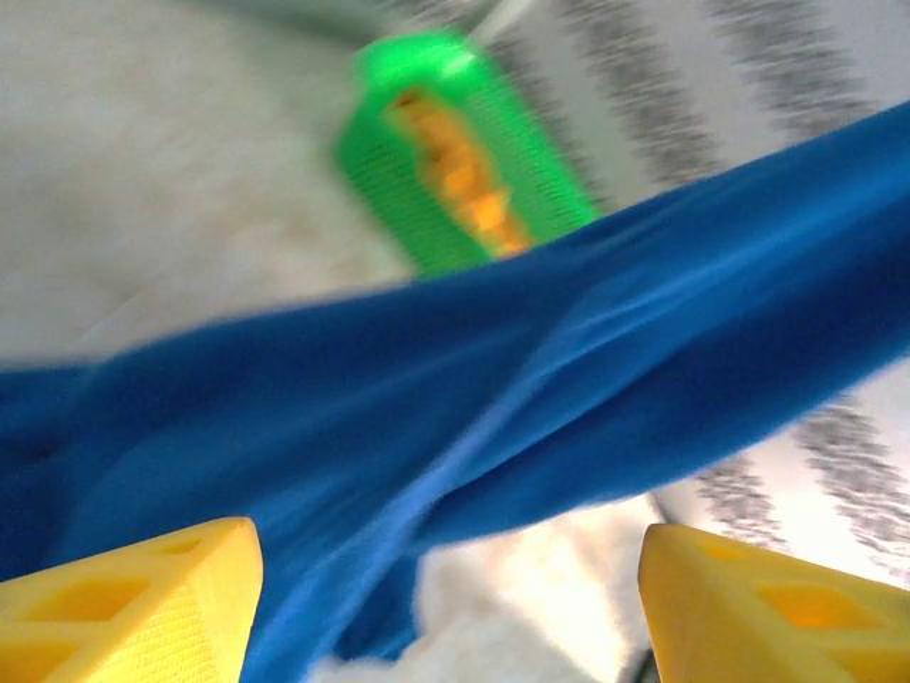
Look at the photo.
Prompt: How far must you still advance to be level with the hanging t-shirt located at x=469, y=384 in cm? Round it.
Response: 5 centimetres

Prompt: Tell me the gap between the fingertips and the basket located at x=441, y=157. Give it in cm. Round it.
Response: 39 centimetres

